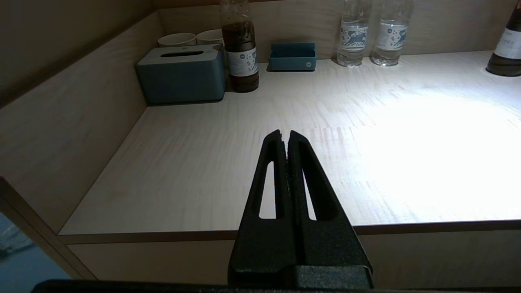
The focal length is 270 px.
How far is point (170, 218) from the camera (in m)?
0.325
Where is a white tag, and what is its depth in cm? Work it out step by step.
Pixel: (241, 60)
Edges: (228, 64), (256, 61)
Span in the image = √((256 − 228)² + (64 − 61)²) = 28 px
Physical span ≈ 5.8 cm
Depth = focal length × physical span / span in the image = 270 × 5.8 / 28 = 55.9 cm
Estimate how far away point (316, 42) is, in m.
0.679
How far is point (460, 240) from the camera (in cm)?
32.2
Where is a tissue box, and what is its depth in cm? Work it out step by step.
Pixel: (180, 70)
Edges: (138, 77), (223, 72)
Span in the image = √((223 − 138)² + (77 − 72)²) = 85 px
Physical span ≈ 16.7 cm
Depth = focal length × physical span / span in the image = 270 × 16.7 / 85 = 53.0 cm
